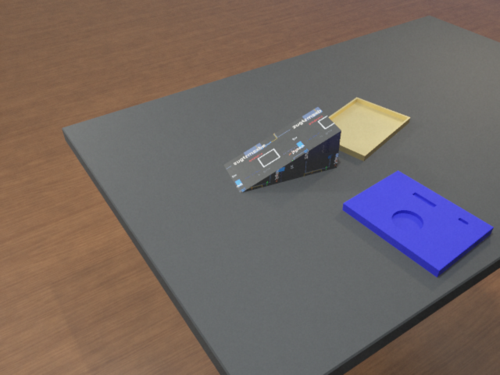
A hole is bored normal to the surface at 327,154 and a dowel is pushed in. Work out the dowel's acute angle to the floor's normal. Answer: 90 deg
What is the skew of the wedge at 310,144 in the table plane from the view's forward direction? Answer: 68 deg
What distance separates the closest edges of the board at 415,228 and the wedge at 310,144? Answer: 7.7 cm
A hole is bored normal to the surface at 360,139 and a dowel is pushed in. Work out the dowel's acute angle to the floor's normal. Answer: 0 deg
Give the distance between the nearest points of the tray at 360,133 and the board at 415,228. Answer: 6.1 cm
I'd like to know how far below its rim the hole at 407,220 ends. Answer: 0.6 cm
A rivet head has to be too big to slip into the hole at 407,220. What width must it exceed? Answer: 4.4 cm
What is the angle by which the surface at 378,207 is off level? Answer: 0 deg
